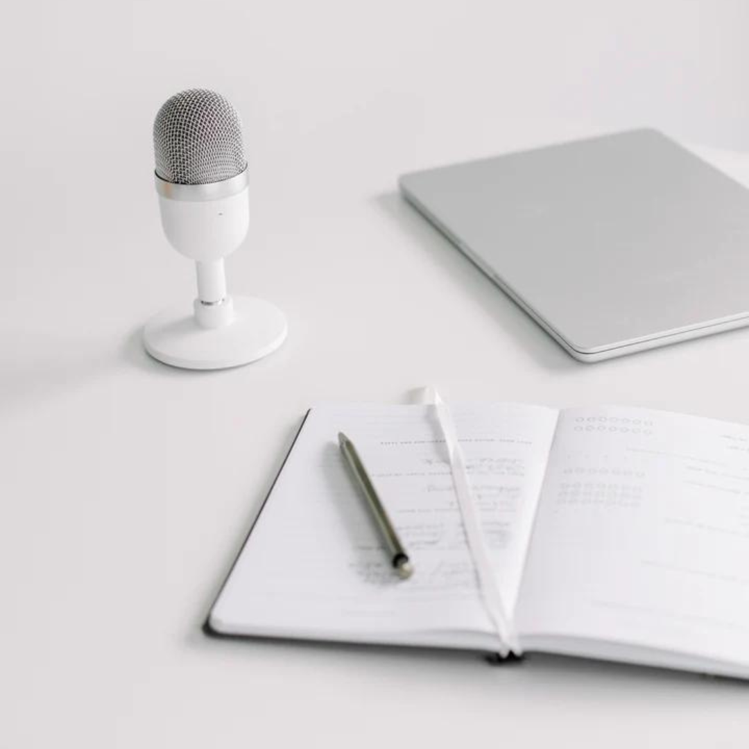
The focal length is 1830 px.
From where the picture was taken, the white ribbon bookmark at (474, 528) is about 928 mm away.
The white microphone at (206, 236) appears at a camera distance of 1075 mm.
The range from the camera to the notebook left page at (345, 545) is 925 mm.
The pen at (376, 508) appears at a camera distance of 938 mm.
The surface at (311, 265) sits 1240 mm from the camera.
